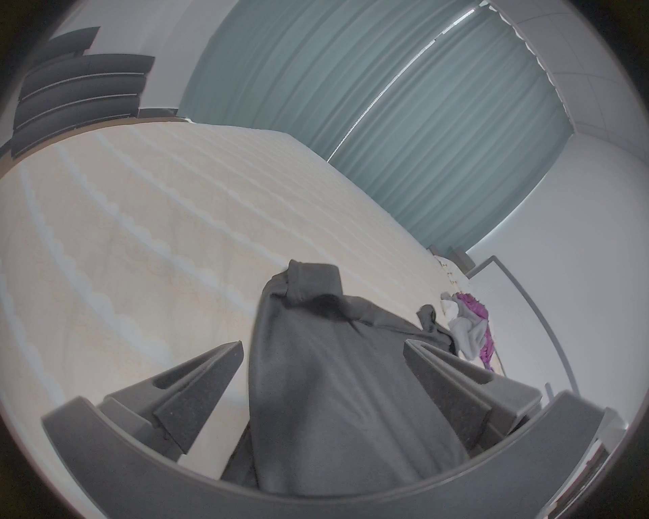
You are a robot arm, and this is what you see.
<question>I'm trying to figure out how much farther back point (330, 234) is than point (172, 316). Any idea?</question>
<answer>roughly 25.5 centimeters</answer>
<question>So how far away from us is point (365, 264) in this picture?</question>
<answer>roughly 37.8 centimeters</answer>
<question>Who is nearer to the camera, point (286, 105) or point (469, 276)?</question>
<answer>point (286, 105)</answer>
